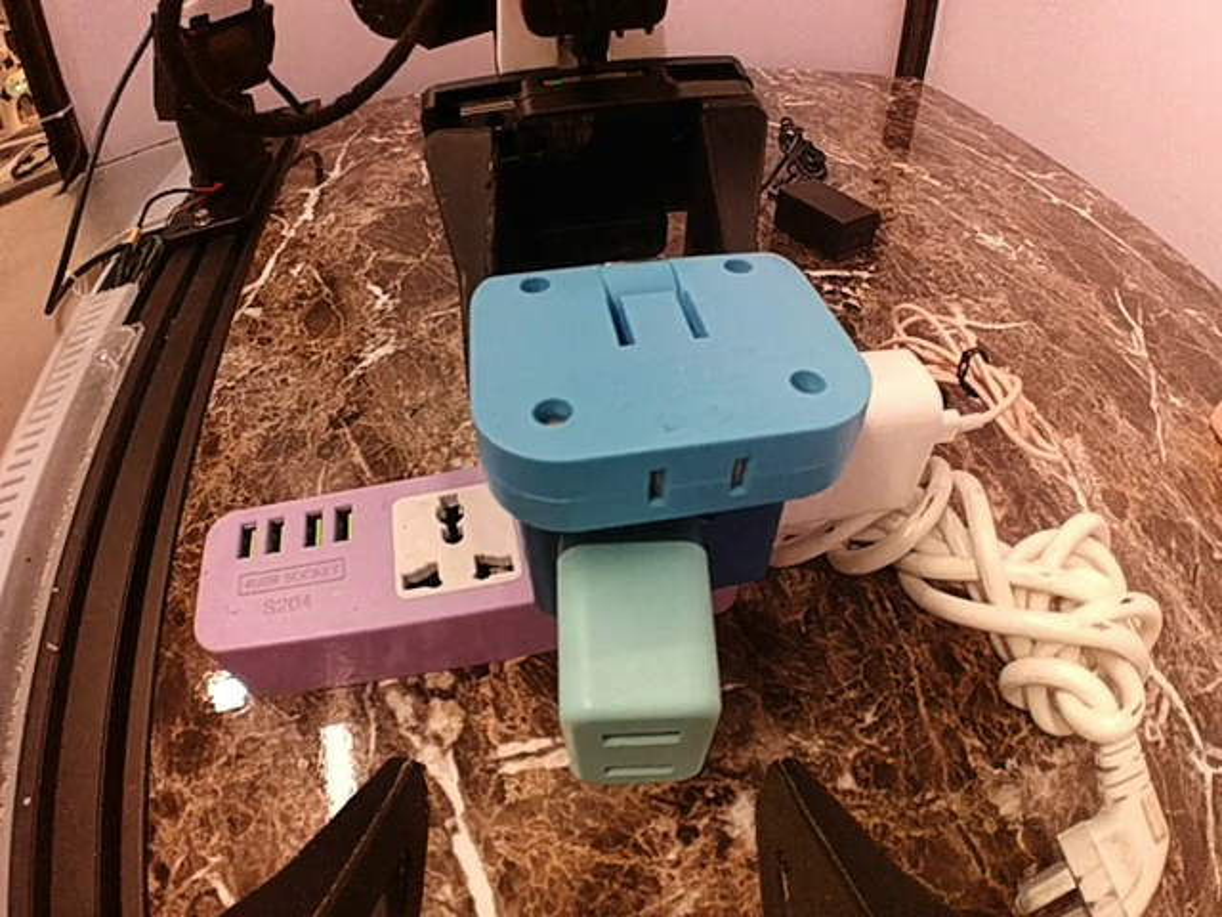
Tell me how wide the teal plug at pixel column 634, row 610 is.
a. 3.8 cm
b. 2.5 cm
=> b
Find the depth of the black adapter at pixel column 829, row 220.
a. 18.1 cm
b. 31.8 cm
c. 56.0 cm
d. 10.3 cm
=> b
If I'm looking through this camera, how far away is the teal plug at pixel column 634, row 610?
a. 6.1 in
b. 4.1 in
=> b
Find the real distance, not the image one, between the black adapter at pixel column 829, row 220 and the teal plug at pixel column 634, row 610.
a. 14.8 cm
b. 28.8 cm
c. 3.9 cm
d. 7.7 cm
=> b
